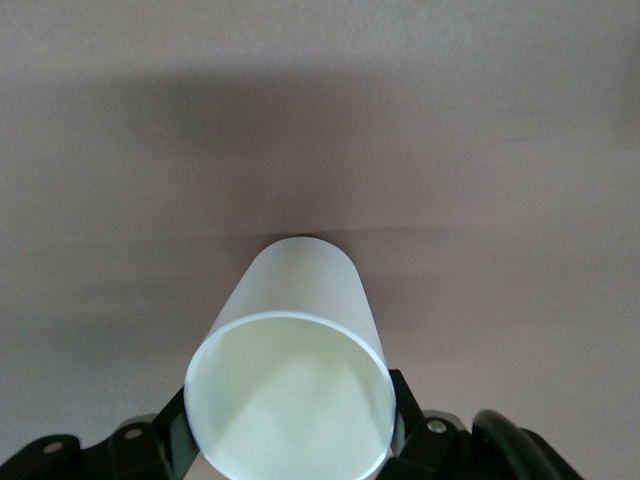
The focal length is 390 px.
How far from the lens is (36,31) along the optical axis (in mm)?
149

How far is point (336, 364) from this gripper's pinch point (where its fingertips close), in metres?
0.018

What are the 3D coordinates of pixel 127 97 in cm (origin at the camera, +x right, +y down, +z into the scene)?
(-8.1, -6.0, 15.9)

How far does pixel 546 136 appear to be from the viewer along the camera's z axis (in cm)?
16.5

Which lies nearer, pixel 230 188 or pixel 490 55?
pixel 490 55

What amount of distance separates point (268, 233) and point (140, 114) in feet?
0.246

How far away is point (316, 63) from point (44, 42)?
10.7 centimetres

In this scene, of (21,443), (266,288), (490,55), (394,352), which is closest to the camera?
(266,288)

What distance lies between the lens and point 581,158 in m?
0.169

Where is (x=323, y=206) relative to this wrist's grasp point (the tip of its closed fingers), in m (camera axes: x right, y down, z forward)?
(0.011, -0.076, 0.015)

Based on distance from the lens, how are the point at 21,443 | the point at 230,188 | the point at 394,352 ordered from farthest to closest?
the point at 21,443, the point at 394,352, the point at 230,188

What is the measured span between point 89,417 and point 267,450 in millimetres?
159

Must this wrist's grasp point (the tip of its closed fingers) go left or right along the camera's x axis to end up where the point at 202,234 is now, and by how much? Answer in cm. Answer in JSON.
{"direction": "left", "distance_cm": 4.7}

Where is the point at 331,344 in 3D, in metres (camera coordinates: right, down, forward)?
(0.004, 0.046, 0.173)

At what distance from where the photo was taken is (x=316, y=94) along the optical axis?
0.159 m

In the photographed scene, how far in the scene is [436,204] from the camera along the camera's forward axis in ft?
0.586

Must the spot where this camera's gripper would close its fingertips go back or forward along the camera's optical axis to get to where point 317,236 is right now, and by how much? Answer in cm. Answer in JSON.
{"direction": "forward", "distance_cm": 2.2}

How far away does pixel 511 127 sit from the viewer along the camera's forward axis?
0.164 metres

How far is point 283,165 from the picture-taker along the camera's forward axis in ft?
0.562

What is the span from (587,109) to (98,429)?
31.7cm

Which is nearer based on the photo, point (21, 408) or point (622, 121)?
point (622, 121)

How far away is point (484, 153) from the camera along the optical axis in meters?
0.169

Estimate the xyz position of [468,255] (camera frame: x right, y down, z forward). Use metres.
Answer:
(0.072, 0.007, 0.190)

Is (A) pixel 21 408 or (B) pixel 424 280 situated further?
(A) pixel 21 408

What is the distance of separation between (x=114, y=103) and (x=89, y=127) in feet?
0.053

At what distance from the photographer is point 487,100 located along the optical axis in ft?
0.523

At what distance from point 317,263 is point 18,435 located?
239 millimetres
